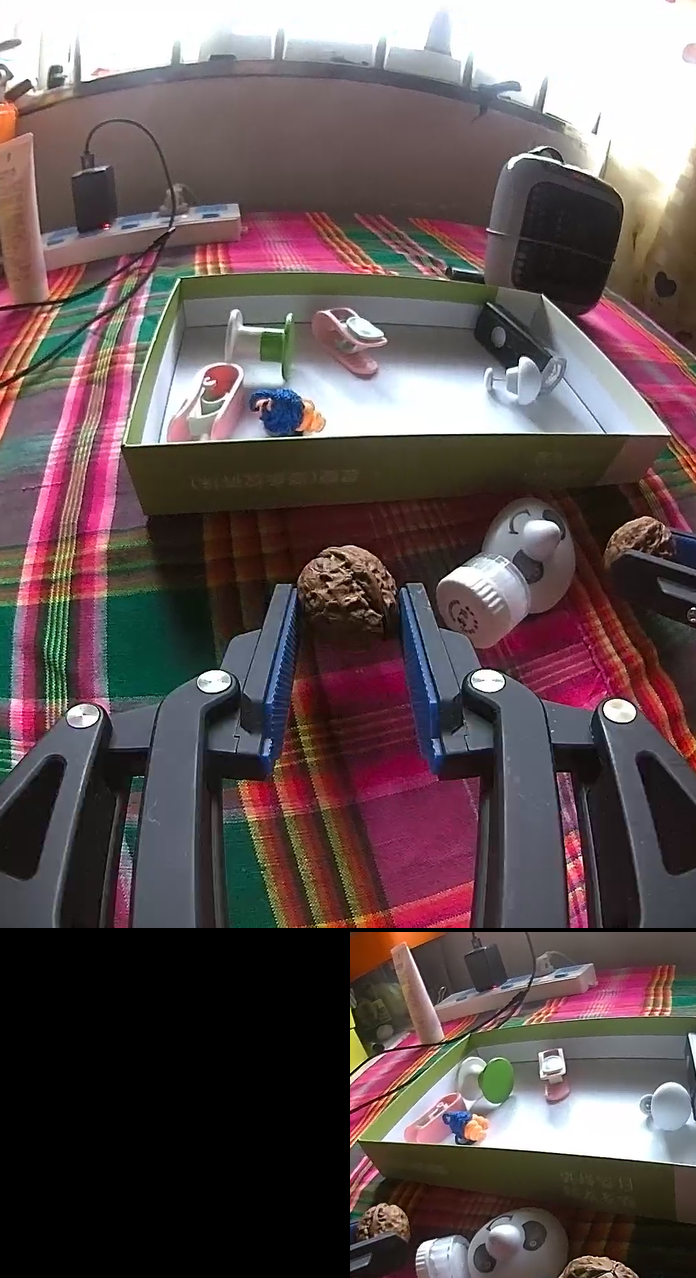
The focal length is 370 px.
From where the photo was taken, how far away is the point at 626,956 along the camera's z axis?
0.59 m

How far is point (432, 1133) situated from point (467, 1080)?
0.05 metres

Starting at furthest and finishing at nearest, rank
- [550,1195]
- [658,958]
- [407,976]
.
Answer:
[658,958] → [407,976] → [550,1195]

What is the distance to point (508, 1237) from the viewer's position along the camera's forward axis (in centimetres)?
13.8

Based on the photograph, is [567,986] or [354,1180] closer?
[354,1180]

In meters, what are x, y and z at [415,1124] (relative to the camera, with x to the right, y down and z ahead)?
(-0.078, 0.011, 0.259)

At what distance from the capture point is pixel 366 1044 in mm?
623

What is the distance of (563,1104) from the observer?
9.60 inches

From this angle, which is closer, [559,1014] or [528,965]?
[559,1014]

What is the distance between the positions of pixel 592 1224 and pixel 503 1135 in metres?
0.10

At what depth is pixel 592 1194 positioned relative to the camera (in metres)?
0.15

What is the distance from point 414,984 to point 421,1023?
0.05 metres

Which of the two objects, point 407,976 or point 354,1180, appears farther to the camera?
point 407,976

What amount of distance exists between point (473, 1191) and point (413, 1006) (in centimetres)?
33.3

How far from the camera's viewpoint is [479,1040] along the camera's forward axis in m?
0.33

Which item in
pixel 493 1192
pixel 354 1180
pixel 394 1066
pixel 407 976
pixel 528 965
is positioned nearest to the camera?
pixel 493 1192

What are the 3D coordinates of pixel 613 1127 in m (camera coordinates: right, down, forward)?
(0.052, 0.013, 0.207)

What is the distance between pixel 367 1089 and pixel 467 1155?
31.3cm

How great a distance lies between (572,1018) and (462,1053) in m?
0.13

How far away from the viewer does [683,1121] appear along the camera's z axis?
180mm

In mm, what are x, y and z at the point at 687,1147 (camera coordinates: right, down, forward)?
(85, 20, 174)

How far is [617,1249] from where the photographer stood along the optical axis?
0.458 feet

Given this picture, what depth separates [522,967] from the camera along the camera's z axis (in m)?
0.68
